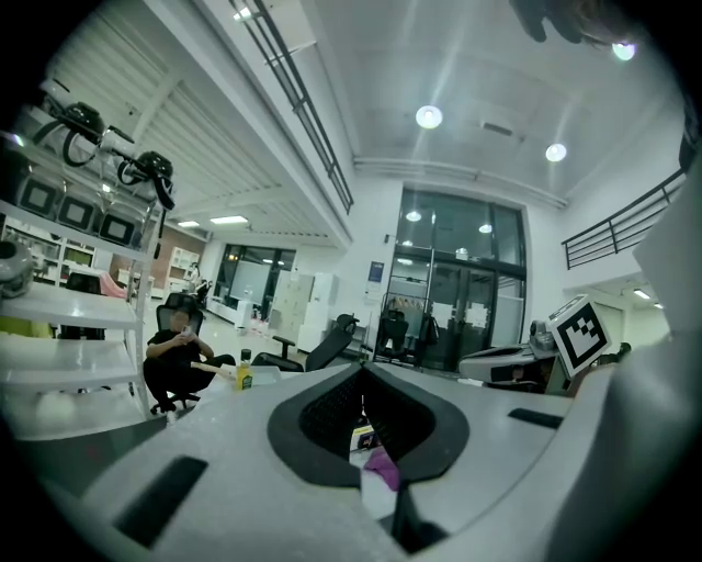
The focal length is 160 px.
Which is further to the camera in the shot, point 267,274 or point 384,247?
point 267,274

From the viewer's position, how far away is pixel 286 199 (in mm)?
2184

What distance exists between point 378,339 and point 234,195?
3961 millimetres

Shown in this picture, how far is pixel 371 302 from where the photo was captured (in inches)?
139.31

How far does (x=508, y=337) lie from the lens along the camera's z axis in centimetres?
301.6

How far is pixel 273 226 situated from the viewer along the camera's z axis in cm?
386.3

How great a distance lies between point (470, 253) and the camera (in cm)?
356.0

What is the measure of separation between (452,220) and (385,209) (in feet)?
5.751

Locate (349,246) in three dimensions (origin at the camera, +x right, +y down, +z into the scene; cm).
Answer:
(-21.0, -84.1, 388.0)

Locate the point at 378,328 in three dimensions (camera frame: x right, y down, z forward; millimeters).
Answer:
(432, 981, 3378)

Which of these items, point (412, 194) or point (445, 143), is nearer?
point (445, 143)

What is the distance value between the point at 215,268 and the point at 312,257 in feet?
11.159

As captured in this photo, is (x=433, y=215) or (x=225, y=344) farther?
(x=433, y=215)

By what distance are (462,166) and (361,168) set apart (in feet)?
8.543

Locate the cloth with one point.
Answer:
[383,471]

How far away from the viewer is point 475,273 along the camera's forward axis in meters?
3.450

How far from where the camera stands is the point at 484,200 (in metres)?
3.628

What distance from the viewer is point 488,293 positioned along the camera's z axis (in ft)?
10.870
